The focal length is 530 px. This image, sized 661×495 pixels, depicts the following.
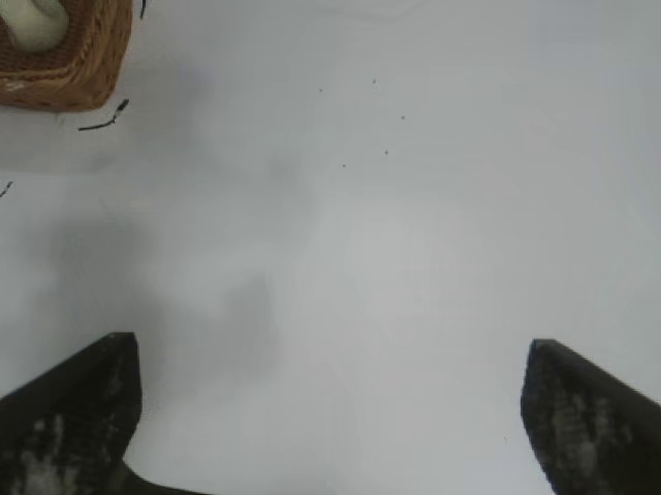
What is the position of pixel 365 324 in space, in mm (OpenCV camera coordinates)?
(23, 66, 396)

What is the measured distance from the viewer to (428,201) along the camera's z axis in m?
0.428

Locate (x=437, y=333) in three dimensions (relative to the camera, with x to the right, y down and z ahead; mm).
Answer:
(76, 72, 392)

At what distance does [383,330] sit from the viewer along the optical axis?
0.394 metres

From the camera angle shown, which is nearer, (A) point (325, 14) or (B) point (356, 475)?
(B) point (356, 475)

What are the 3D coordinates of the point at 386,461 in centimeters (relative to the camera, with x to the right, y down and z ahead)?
(3.6, 15.3, 36.2)

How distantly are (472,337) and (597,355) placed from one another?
0.087 meters

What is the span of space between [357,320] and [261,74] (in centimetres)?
23.5

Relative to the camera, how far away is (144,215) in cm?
43.3

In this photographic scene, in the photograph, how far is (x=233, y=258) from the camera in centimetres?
41.8

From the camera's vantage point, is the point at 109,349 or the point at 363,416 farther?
the point at 363,416

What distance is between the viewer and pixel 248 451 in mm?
369

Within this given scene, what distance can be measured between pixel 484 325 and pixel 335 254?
0.124 meters

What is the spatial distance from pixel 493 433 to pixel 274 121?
11.77 inches

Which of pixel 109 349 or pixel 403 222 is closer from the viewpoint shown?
pixel 109 349

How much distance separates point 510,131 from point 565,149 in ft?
0.150

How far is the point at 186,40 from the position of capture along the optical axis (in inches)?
19.16

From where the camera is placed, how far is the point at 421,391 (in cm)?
37.7

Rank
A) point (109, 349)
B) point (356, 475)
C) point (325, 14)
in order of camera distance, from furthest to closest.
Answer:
1. point (325, 14)
2. point (356, 475)
3. point (109, 349)

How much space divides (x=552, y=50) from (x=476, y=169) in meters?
0.137

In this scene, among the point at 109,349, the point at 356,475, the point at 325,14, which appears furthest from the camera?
the point at 325,14

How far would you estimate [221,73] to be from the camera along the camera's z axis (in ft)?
1.557

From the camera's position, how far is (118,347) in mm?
108
